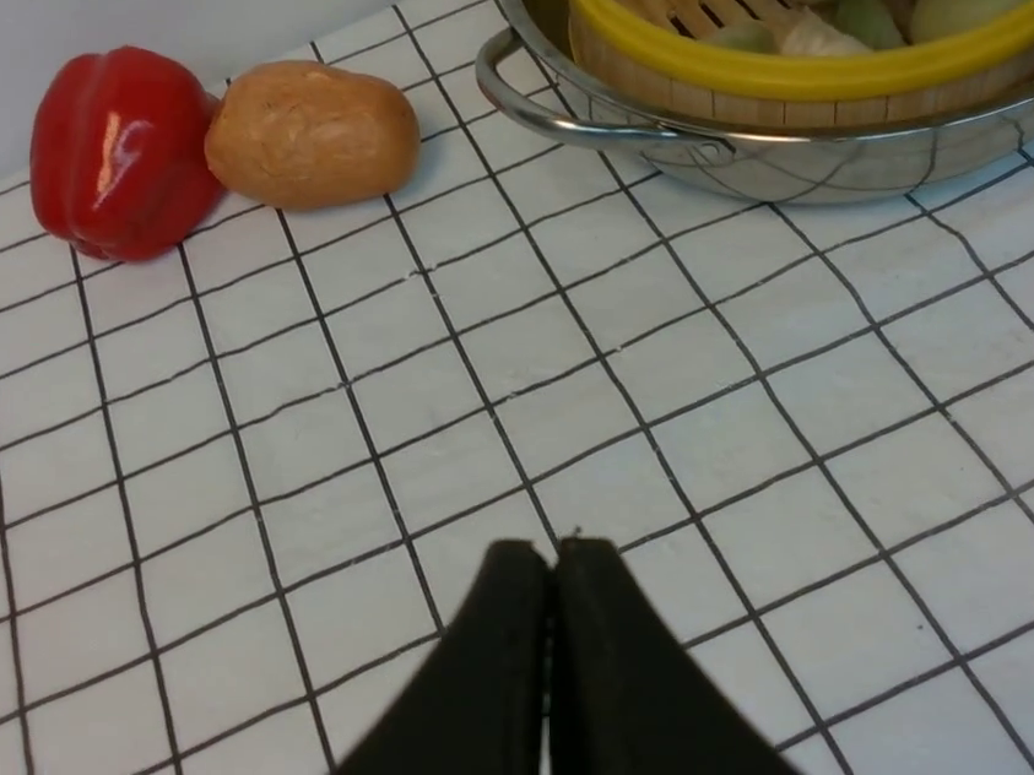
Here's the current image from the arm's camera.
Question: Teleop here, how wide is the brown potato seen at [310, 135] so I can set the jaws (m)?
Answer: around 0.086 meters

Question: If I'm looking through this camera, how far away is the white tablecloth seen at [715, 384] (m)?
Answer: around 0.410 meters

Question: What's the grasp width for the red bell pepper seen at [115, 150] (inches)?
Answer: around 2.9 inches

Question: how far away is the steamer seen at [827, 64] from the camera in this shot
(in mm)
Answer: around 392 millimeters

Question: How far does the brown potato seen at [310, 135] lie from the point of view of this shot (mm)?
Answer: around 457 millimeters

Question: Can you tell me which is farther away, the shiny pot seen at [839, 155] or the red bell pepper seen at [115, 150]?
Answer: the red bell pepper

